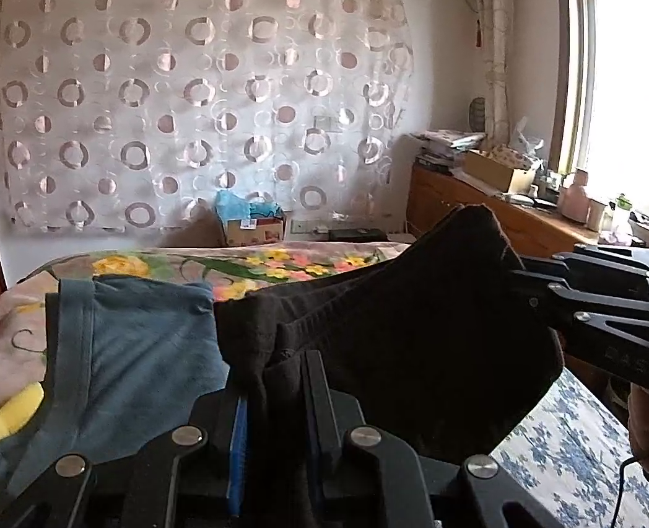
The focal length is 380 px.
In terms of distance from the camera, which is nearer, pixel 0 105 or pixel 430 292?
pixel 430 292

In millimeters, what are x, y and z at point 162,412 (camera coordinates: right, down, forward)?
(-90, 85, 193)

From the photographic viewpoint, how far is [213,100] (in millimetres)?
1643

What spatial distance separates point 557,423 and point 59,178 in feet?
6.555

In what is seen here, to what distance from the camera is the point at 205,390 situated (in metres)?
0.217

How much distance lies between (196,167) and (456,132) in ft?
4.775

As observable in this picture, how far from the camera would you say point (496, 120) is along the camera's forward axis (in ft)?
6.026

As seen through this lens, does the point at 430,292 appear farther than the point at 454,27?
No

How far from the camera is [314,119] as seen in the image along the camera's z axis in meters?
1.855

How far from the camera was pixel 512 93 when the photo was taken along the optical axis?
5.882ft

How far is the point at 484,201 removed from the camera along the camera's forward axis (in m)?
1.703

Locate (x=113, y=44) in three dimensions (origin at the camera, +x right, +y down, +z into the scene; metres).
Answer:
(-0.924, -1.016, 1.344)

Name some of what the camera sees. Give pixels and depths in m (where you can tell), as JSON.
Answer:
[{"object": "wooden cabinet", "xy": [531, 229], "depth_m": 1.466}, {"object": "blue floral cover", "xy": [584, 468]}]

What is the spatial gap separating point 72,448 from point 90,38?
184.2 cm

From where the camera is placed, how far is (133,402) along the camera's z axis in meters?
0.194

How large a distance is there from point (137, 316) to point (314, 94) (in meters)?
1.783

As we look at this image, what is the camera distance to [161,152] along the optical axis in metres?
1.649

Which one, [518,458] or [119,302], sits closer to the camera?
[119,302]
